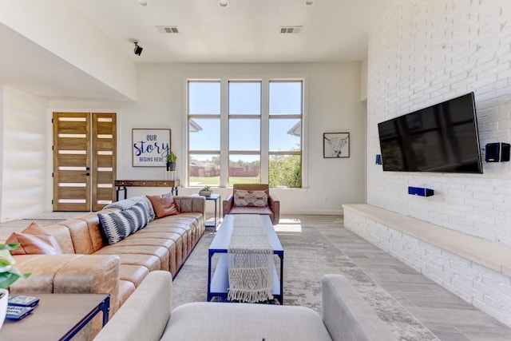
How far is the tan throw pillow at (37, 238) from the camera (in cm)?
156.7
